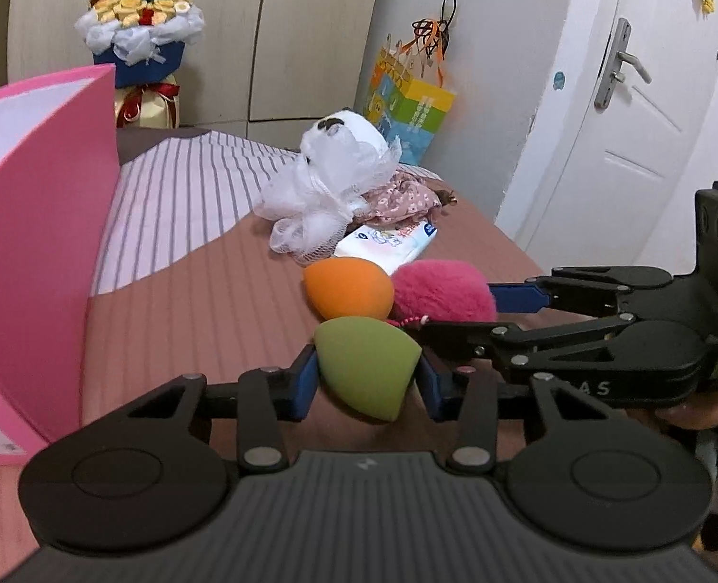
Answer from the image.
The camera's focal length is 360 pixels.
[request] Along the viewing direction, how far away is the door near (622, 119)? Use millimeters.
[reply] 576
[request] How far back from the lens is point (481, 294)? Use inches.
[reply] 7.2
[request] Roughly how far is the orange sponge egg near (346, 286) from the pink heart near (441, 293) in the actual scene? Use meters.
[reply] 0.049
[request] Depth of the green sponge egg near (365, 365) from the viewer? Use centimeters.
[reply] 13.1
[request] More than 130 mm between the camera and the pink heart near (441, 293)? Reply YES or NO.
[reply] YES
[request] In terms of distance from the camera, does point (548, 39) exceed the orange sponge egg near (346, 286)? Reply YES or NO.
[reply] YES
